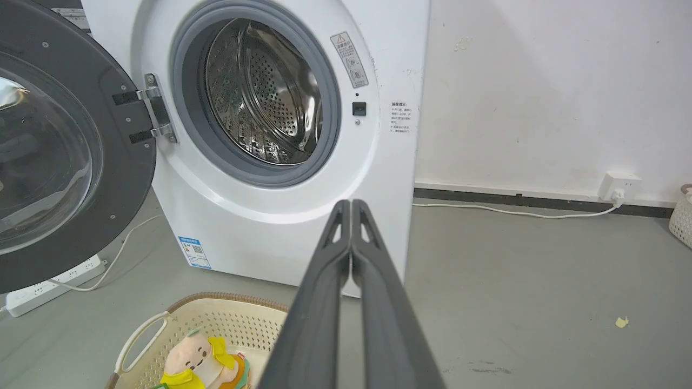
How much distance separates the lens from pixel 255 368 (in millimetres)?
525

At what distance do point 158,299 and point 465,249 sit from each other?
887 millimetres

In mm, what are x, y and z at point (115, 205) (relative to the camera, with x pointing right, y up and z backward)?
(-438, -27, -494)

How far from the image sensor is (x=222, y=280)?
74.3cm

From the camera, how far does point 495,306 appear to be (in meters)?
0.636

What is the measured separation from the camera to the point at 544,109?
799 millimetres

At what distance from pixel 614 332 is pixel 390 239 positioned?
1.822 ft

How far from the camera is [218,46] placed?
0.510 metres

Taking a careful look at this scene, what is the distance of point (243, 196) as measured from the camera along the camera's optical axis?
0.587 meters

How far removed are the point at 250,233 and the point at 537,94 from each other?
90.7 cm

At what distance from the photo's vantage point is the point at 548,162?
87.2 cm

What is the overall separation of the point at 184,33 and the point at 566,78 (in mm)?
969

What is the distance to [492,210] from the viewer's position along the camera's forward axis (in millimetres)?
962

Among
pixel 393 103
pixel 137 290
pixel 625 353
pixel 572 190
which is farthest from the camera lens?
pixel 572 190

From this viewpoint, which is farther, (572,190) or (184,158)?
(572,190)

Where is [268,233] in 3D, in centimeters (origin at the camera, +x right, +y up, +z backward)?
(-17.2, -9.6, -60.0)

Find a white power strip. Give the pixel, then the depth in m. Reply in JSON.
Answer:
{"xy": [59, 284], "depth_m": 0.723}

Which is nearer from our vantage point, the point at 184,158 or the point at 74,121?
the point at 74,121
